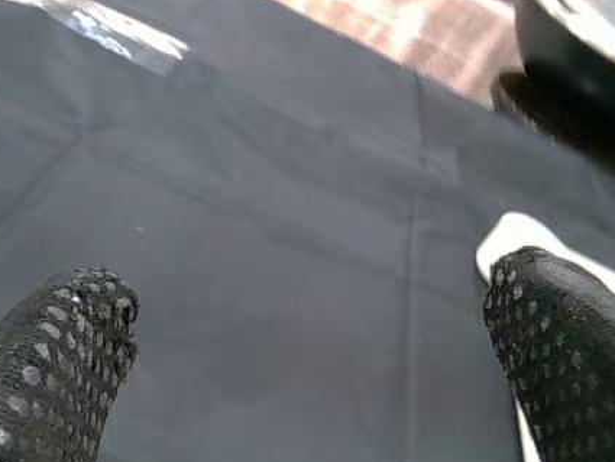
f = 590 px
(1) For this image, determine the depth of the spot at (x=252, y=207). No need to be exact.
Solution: About 378 mm
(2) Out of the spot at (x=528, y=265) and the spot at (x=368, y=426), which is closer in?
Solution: The spot at (x=528, y=265)
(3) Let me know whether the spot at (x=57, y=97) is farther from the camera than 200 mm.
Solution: Yep
